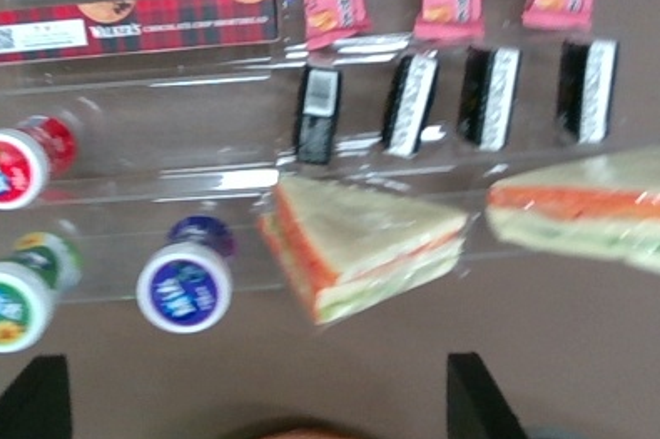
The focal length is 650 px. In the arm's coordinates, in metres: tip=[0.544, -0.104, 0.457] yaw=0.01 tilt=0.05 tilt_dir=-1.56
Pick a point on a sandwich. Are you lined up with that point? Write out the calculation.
Sandwich: at (351, 246)
Spot straight below the gripper: (293, 135)
Gap right in the picture ≈ 0.035 m
Gap up in the picture ≈ -0.052 m
Picture right, in the arm's axes = (cos(yaw), sin(yaw)) = (cos(0.01), sin(0.01)) = (1.000, 0.010)
Picture up, in the arm's axes = (-sin(yaw), cos(yaw)) = (-0.010, 1.000)
Move = gap right · picture right + gap up · picture up = 0.035 · (1.000, 0.010) + (-0.052) · (-0.010, 1.000) = (0.036, -0.052) m
Target = tip + move = (0.544, -0.104) + (0.036, -0.052) = (0.580, -0.156) m
Length of the move = √(0.036² + (-0.052)²) = 0.063 m
Lined up (within 0.02 m)? 0.063 ≥ 0.02, so no
